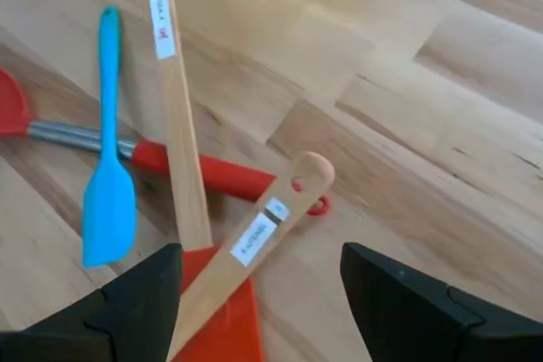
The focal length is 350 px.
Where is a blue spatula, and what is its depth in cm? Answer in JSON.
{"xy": [111, 198], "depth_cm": 21.9}
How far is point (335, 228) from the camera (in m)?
0.210
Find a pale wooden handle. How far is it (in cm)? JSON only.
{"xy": [225, 272], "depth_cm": 19.6}
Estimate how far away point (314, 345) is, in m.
0.204
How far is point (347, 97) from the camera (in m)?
0.219
